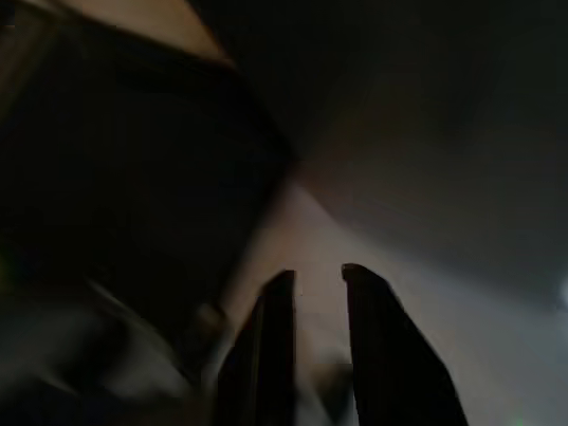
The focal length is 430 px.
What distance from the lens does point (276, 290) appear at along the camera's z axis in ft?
0.30

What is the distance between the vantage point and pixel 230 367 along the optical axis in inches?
2.98

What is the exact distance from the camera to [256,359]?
0.244 ft

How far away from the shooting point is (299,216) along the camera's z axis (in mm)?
776

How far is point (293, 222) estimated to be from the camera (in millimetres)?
778

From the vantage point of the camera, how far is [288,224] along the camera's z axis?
78.1 centimetres

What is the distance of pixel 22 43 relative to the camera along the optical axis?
967 mm

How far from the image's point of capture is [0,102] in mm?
939

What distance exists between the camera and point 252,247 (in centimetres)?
80.8
